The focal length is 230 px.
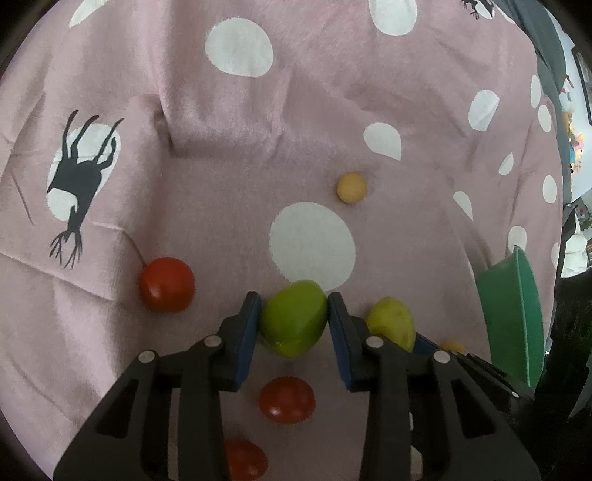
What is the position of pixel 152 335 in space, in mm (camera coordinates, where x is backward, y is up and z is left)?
(-93, -48, 74)

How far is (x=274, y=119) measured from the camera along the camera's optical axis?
0.153m

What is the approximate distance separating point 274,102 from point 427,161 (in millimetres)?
241

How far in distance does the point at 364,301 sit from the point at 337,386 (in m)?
0.065

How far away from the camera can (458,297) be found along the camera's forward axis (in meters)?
0.177

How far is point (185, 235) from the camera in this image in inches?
5.01

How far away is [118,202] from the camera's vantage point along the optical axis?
8.9 cm

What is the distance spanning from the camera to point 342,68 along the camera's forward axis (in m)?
0.180

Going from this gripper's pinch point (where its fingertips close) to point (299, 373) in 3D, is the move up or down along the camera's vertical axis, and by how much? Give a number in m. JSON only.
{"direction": "down", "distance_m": 0.043}

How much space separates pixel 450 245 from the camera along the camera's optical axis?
195 mm

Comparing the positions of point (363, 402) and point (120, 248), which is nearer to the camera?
point (120, 248)

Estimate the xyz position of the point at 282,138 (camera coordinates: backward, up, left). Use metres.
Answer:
(-0.157, 0.077, 0.010)

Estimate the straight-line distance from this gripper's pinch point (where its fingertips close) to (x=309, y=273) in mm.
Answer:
27

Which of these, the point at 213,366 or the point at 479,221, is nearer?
the point at 213,366

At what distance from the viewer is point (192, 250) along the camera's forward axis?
125mm

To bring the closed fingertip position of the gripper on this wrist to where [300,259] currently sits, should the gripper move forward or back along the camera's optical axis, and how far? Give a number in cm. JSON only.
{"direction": "forward", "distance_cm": 2.3}

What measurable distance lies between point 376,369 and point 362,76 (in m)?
0.253

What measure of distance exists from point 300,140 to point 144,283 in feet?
0.474

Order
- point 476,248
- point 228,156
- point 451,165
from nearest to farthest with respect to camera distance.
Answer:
point 228,156 < point 476,248 < point 451,165

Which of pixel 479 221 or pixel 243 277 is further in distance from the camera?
pixel 479 221

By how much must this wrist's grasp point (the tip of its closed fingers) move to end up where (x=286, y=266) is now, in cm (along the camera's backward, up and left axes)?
(-1.7, 1.9, 0.6)

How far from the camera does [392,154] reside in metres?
0.256

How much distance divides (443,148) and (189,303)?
1.172 feet

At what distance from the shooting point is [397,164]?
210mm

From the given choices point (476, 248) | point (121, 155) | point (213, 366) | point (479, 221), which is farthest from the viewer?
point (479, 221)

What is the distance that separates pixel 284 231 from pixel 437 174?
0.281m

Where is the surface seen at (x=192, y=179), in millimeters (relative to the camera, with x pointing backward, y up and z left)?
(-141, 43, 72)
